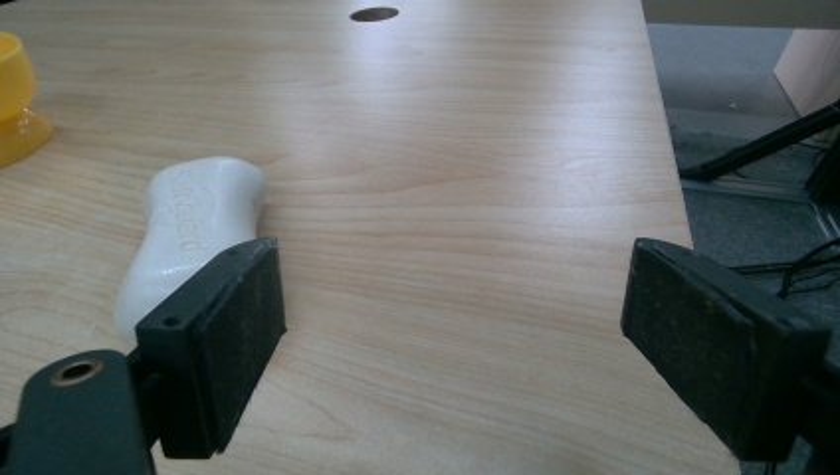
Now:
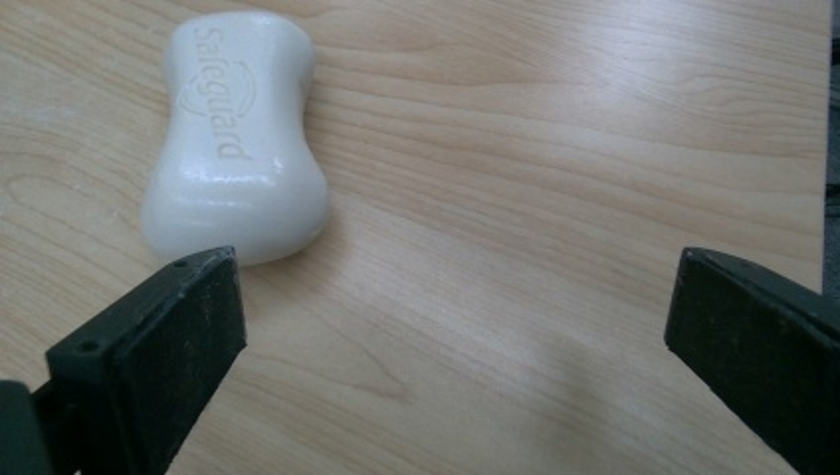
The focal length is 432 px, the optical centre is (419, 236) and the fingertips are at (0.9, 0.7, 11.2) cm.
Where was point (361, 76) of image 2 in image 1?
[307, 196]
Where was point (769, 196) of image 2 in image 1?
[646, 231]
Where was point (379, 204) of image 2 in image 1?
[322, 285]
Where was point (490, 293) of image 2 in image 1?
[421, 339]
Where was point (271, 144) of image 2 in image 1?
[224, 238]
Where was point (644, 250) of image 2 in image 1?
[551, 285]
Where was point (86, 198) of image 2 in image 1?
[68, 318]
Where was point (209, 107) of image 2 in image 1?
[176, 220]
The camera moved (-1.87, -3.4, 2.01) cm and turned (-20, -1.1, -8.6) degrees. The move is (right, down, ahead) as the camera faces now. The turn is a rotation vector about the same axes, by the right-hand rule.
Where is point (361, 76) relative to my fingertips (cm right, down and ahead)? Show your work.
Same point in image 1: (307, 196)
Lens distortion: small
With the camera's turn undone = (307, 196) rotated by (20, 1.1, 8.6) degrees = (324, 15)
Shift in y = 15 - 76 = -61 px
Pixels from centre = 15 - 236 = -221 px
Depth = (focal length * move down - pixels from centre * move ahead) / shift = (432 * (-3.4) - (-221) * 2.01) / (-61) = (-1468.8 - (-444.21)) / (-61) = -1024.59 / (-61) = 16.8 cm
Right of the camera = (x - centre x) * depth / focal length = (361 - 419) * 16.8 / 432 = -2.3 cm
Down from the camera = (y - centre y) * depth / focal length = (76 - 236) * 16.8 / 432 = -6.2 cm
Offset = (right, down, depth) - fingertips = (-2.3, -6.2, 16.8) - (0.9, 0.7, 11.2) = (-3.2, -6.9, 5.6) cm
Would closing now pinch that exact spot? no
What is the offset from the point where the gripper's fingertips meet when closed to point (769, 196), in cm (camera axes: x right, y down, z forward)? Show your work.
Same point in image 1: (646, 231)
Lens distortion: small
With the camera's turn undone = (646, 231) rotated by (20, 1.1, 8.6) degrees = (679, 111)
Shift in x = 679 - 769 = -90 px
Pixels from centre = 679 - 419 = 260 px
Depth = (focal length * move right - pixels from centre * move ahead) / shift = (432 * (-1.87) - 260 * 2.01) / (-90) = (-807.84 - 522.6) / (-90) = -1330.44 / (-90) = 14.8 cm
Right of the camera = (x - centre x) * depth / focal length = (769 - 419) * 14.8 / 432 = 12.0 cm
Down from the camera = (y - centre y) * depth / focal length = (196 - 236) * 14.8 / 432 = -1.4 cm
Offset = (right, down, depth) - fingertips = (12.0, -1.4, 14.8) - (0.9, 0.7, 11.2) = (11.1, -2.1, 3.6) cm
Would closing now pinch that exact spot? no
